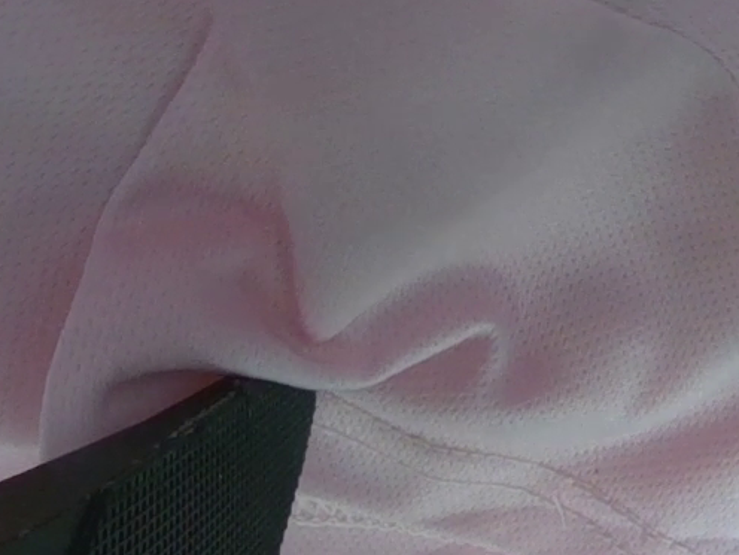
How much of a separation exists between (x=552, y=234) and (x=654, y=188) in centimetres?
1.7

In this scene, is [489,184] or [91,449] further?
[489,184]

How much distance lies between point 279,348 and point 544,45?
5.4 centimetres

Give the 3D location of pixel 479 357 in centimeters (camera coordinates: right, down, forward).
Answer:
(1.7, 1.2, 14.7)

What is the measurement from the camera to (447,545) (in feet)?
0.60

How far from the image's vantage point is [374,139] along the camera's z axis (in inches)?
4.98

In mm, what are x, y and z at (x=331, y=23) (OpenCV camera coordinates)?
(-4, -30, 118)

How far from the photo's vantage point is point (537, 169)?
13.3 centimetres

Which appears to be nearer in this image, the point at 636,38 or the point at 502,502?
the point at 636,38

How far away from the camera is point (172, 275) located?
13.1cm

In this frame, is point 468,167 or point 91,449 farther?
point 468,167

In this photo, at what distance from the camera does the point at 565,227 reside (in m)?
0.14

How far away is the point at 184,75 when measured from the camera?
0.12 m

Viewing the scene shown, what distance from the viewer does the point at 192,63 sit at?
0.12 meters

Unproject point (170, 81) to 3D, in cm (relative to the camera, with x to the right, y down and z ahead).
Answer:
(-2.3, -2.3, 12.2)

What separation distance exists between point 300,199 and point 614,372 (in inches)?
2.28

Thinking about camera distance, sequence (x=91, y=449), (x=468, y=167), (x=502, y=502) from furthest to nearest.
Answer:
1. (x=502, y=502)
2. (x=468, y=167)
3. (x=91, y=449)

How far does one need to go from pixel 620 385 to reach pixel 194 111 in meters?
0.08

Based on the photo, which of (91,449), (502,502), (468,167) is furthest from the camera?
(502,502)

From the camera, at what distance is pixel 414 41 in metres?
0.12

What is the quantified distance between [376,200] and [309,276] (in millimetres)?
13

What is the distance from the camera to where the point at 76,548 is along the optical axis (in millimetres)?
89
